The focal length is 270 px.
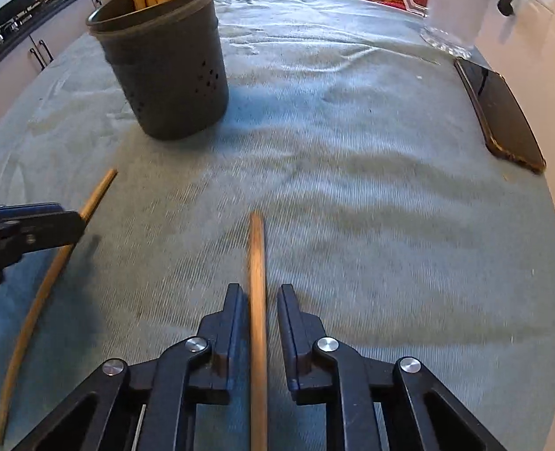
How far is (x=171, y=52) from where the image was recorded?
0.380ft

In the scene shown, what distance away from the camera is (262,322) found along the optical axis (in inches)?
4.71

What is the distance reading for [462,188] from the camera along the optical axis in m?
0.15

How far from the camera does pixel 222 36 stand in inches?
9.69

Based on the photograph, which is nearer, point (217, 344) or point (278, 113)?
point (217, 344)

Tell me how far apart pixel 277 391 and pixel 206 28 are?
19.1 cm

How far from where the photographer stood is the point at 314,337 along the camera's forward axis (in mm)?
87

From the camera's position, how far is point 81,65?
0.833 feet

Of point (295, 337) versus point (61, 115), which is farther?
point (61, 115)

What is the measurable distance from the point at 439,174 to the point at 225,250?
0.15m

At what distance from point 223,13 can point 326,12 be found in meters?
0.14

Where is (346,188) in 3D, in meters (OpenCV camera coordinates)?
(0.040, -0.021, 0.154)

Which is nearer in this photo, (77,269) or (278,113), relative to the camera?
(77,269)

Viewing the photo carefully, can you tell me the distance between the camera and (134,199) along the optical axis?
15.3 cm

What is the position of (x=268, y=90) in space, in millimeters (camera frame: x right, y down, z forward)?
(-6, -107, 195)

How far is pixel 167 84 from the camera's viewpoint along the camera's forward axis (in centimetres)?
13.3

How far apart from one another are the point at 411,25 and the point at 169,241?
415 millimetres

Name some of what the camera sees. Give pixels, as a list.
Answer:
- dark phone [500,115]
- clear glass jug [456,5]
